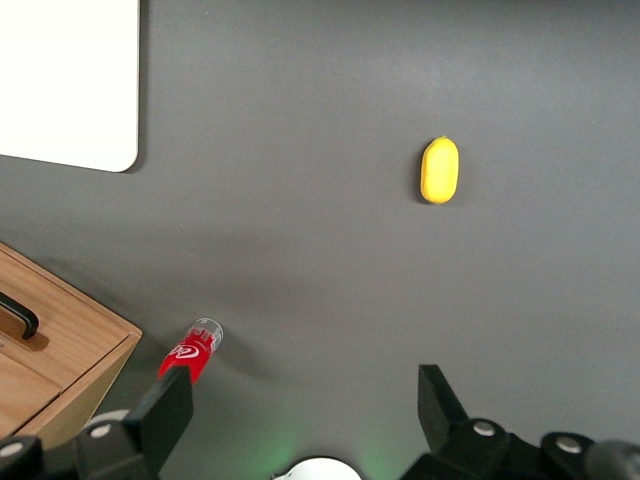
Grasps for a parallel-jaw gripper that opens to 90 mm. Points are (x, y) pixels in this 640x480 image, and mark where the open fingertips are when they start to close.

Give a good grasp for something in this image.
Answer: [[412, 169], [460, 169]]

